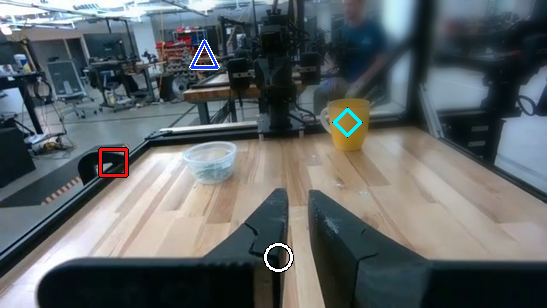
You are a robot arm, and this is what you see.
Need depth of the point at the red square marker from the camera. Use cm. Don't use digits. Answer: sixty-two centimetres
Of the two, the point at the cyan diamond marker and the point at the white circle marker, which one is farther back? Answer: the point at the cyan diamond marker
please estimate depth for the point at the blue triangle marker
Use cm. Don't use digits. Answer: four hundred forty centimetres
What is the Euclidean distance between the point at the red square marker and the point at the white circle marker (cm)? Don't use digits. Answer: sixty-seven centimetres
